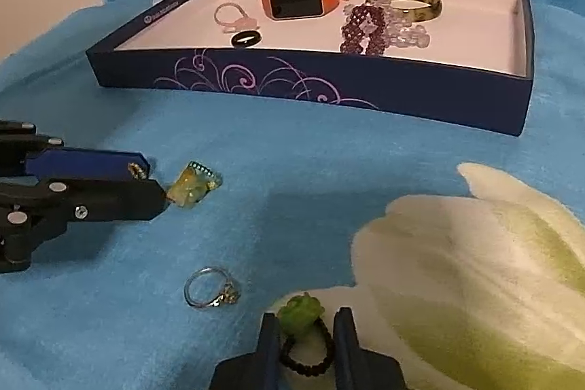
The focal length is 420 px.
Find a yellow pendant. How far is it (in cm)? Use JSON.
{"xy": [196, 184], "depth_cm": 17.5}
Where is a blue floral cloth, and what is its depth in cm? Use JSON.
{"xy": [505, 283], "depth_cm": 12.9}
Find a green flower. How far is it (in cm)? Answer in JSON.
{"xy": [304, 333], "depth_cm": 12.9}
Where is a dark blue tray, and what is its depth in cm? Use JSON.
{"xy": [301, 86], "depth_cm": 21.5}
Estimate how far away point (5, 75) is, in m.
0.38
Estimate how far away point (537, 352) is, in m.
0.11
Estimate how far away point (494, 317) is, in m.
0.12
